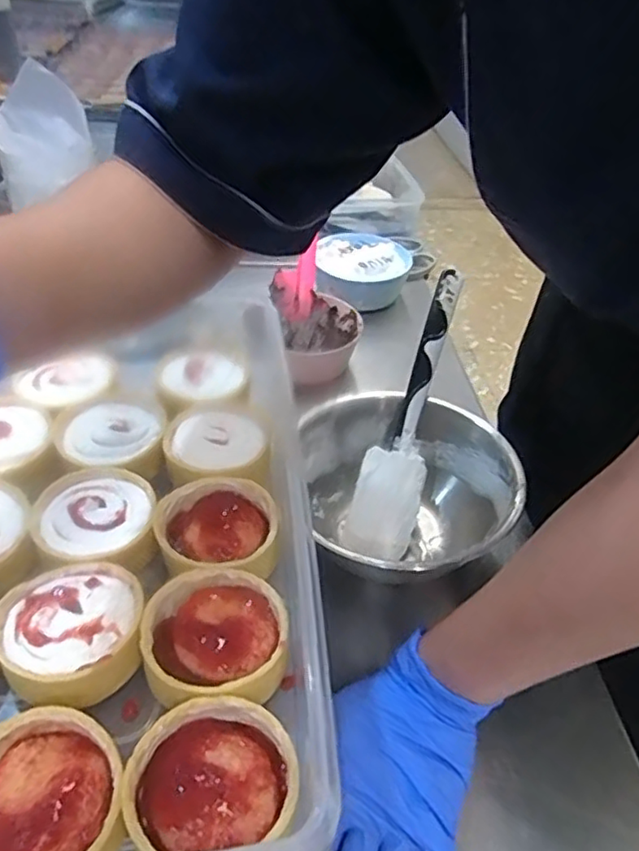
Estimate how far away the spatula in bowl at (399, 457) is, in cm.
49.1
